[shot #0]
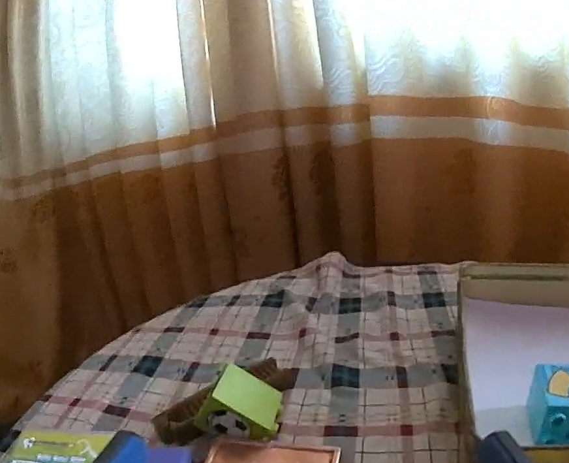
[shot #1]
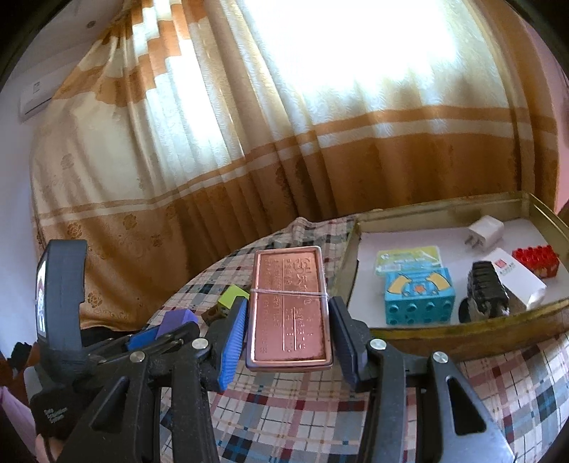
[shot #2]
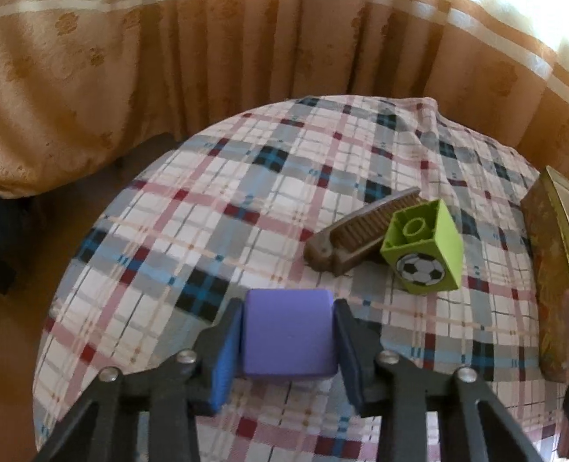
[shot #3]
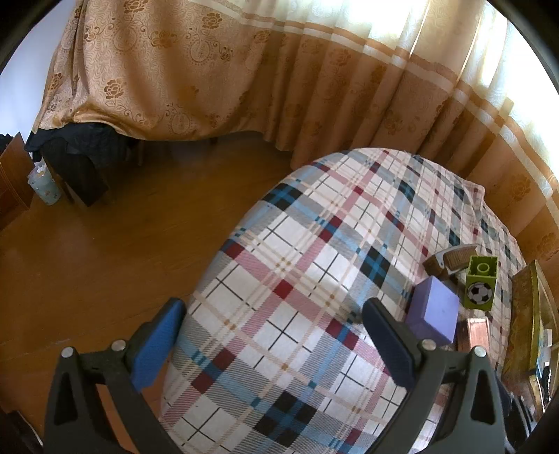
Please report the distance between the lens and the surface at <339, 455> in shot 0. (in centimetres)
18 centimeters.
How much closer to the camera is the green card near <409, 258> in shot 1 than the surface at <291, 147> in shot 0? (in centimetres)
47 centimeters.
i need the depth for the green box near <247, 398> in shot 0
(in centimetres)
21 centimeters.
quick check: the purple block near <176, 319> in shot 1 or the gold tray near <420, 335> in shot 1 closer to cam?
The gold tray.
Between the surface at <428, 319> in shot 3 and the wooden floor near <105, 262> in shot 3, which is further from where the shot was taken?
The wooden floor near <105, 262> in shot 3.
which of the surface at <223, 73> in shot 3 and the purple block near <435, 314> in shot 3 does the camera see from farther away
The surface at <223, 73> in shot 3.
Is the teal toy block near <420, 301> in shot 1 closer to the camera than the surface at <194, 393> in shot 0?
Yes.
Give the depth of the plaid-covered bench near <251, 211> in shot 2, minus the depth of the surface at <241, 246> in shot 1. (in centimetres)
-87 centimeters.
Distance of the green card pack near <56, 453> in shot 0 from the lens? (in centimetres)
18 centimeters.
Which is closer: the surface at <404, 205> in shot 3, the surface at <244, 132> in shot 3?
The surface at <404, 205> in shot 3.
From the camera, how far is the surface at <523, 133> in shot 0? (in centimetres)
47 centimeters.
